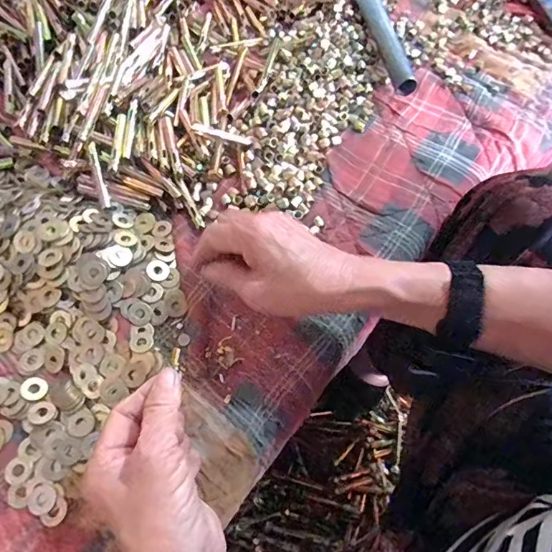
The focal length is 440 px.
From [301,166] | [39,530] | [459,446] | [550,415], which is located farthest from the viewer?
[301,166]

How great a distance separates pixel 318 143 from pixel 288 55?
14.0 cm

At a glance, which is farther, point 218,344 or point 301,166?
point 301,166

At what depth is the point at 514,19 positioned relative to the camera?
0.568 m

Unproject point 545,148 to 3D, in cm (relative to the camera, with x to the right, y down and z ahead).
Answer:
(29.9, -14.2, 48.3)

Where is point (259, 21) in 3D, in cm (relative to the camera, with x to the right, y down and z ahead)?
(-2.0, -32.3, 55.4)

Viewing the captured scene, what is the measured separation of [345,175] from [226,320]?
7.79 inches

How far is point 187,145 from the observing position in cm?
44.7

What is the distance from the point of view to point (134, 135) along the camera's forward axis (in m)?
0.436

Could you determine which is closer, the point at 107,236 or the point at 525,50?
the point at 107,236

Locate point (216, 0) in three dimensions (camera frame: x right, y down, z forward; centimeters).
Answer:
(-7.8, -36.1, 57.2)

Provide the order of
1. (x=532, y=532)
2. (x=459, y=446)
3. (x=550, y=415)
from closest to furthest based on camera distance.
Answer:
(x=532, y=532)
(x=550, y=415)
(x=459, y=446)

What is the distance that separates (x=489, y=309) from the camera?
0.971ft

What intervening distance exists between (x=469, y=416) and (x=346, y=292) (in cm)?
19.8

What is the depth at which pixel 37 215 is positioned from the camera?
0.380 meters

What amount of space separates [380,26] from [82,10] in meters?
0.340

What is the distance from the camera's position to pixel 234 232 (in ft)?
1.026

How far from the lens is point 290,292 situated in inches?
11.86

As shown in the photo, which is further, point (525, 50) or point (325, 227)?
point (525, 50)

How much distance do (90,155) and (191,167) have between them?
94mm

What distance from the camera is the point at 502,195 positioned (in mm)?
362

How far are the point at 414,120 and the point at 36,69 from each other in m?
0.418

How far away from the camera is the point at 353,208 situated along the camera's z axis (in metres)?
0.434
